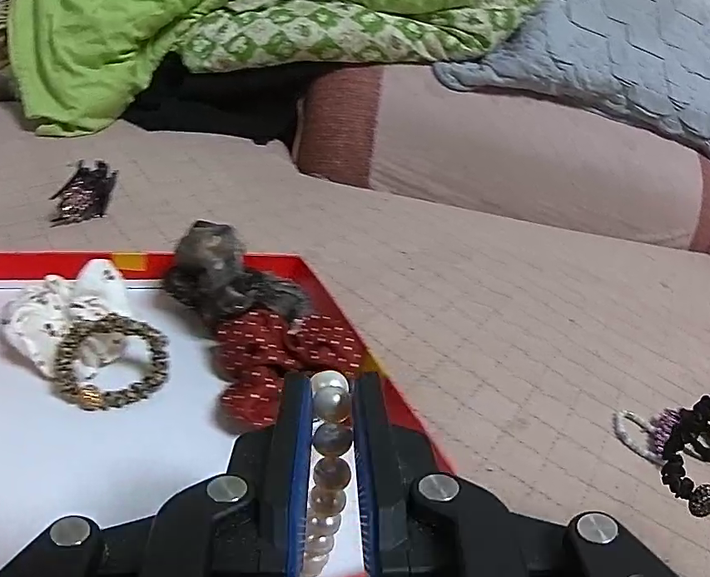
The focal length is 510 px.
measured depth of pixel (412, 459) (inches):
3.6
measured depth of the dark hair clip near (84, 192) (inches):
16.5
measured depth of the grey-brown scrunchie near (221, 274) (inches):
11.6
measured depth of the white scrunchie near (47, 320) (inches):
9.6
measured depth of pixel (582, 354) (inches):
17.2
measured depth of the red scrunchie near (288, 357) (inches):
11.4
